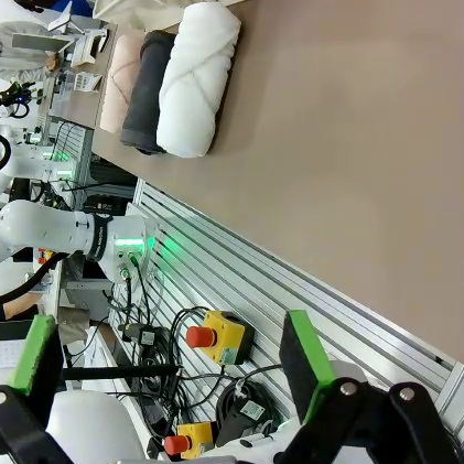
Query: Distance of the white terry towel at <203, 51> from the lens? Measure in cm. Number only.
Result: 49.7
Query: gripper aperture needed for the white terry towel at <203, 51>? Measure in cm. Number only.
Result: 8.2
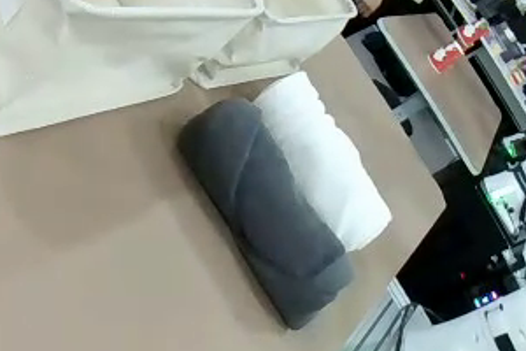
Query: Distance of the white towel at <321, 157> from the lens? Measure in cm. Number only.
Result: 68.4
Query: gripper aperture needed for the dark grey towel at <298, 262>? Measure in cm. Number only.
Result: 7.1
